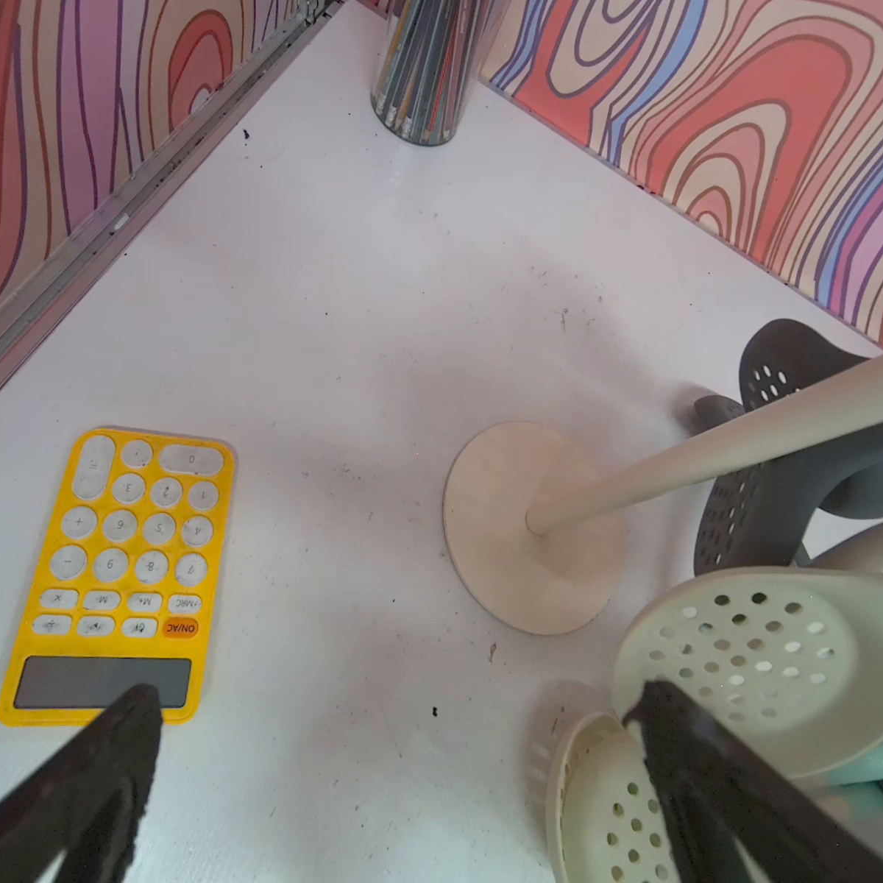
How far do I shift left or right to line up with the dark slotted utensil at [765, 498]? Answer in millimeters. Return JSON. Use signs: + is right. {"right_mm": 146}
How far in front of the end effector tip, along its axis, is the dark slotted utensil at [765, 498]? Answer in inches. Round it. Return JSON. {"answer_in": 4}
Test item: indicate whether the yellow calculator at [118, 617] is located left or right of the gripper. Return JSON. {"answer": "left"}
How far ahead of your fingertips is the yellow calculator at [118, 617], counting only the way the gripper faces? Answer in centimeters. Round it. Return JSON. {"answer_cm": 12}
